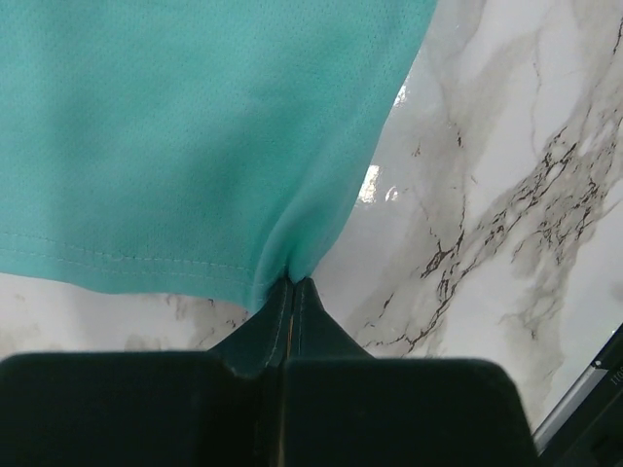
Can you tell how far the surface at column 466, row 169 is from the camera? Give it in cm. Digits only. 13.3
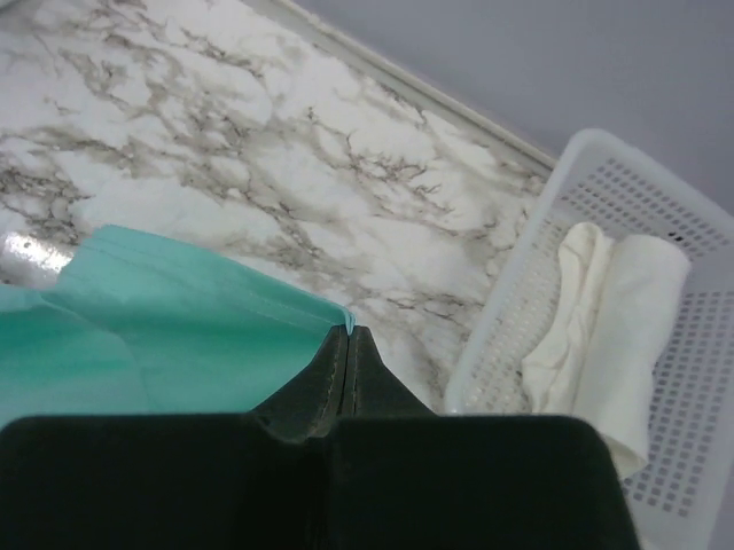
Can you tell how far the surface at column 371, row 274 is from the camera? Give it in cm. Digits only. 47.4
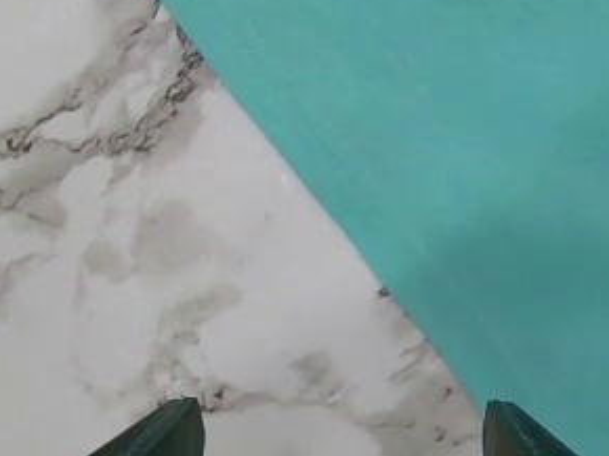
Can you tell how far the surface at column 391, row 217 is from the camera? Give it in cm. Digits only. 23.2
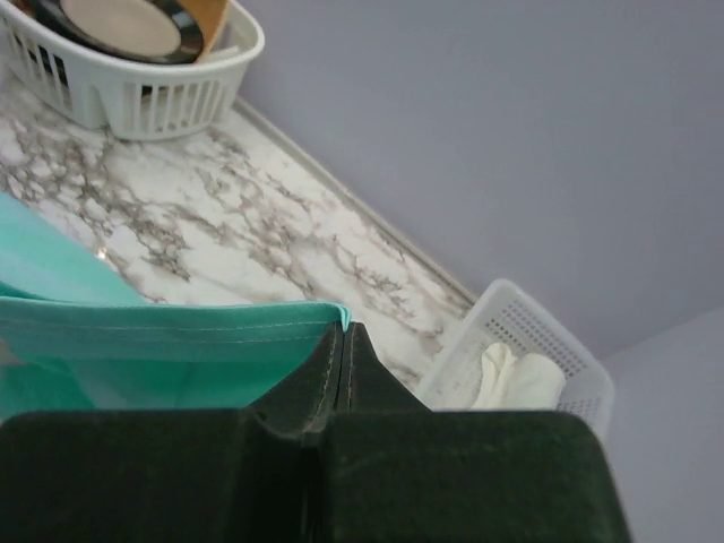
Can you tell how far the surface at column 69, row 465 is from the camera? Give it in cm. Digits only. 3.2
